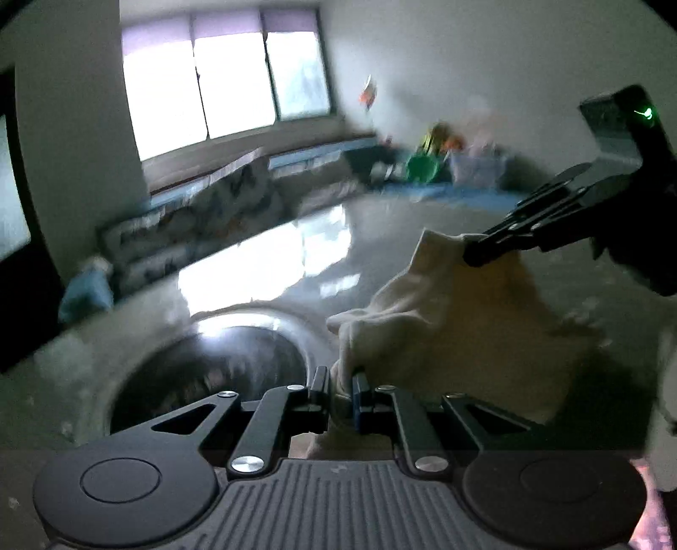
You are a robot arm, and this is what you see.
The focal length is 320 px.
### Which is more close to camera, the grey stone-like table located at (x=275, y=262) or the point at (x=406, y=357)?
point at (x=406, y=357)

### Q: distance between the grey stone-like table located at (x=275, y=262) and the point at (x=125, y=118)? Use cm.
184.0

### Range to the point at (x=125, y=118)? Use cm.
134.2

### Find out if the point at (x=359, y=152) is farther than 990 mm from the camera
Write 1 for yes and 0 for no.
1

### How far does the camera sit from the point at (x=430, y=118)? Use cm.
212.3

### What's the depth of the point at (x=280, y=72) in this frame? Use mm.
2443

